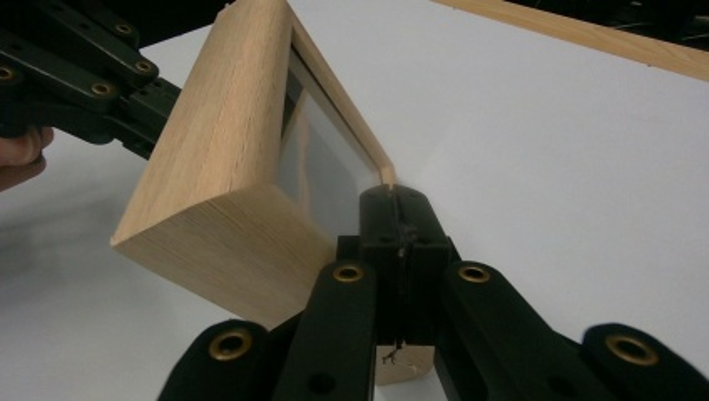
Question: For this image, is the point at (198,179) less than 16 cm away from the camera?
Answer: Yes

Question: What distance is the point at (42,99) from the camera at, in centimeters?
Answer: 10.5 cm

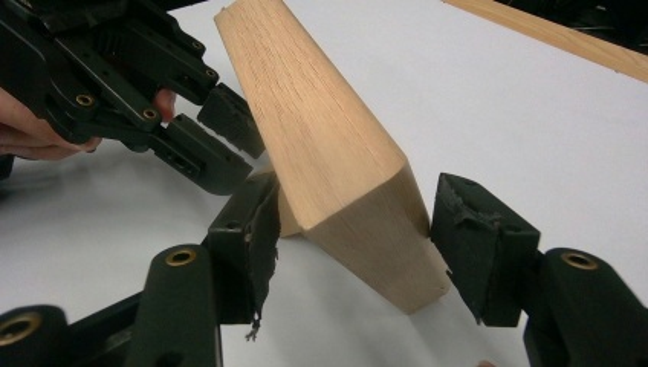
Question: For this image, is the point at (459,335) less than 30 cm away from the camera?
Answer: Yes

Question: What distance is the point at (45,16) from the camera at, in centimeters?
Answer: 12.8 cm

